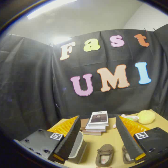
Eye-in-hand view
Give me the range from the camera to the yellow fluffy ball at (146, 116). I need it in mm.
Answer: About 400 mm.
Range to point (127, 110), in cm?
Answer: About 77.9 cm.
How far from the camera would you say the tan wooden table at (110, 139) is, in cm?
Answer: About 37.7 cm.
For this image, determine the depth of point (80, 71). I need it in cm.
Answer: About 100.1 cm.
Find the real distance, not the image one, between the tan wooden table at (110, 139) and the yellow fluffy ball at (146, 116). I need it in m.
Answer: About 0.355 m.
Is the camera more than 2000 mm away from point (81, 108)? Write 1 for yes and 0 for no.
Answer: 0
